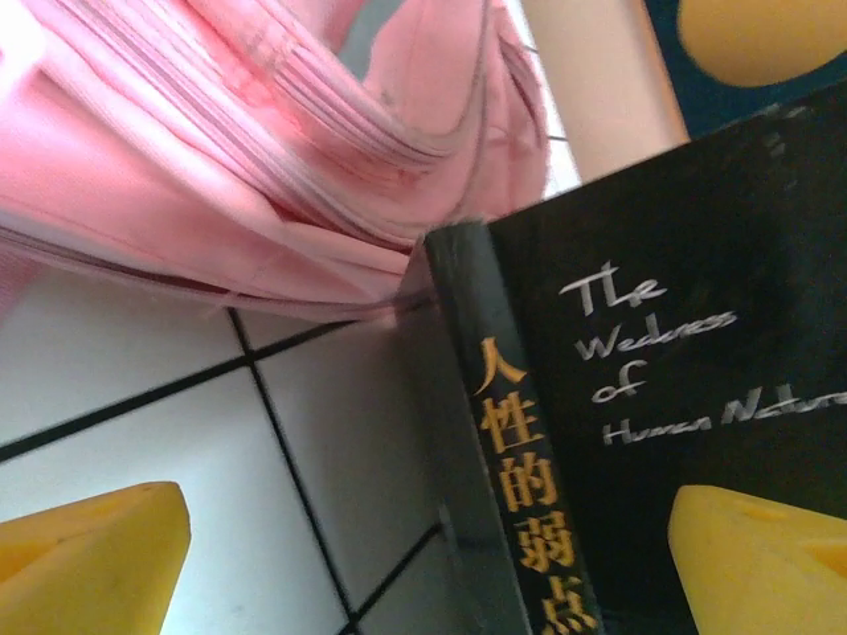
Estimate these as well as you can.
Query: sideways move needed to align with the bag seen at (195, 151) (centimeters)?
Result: left by 5.3 centimeters
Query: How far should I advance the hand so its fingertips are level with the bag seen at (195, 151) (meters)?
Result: 0.055 meters
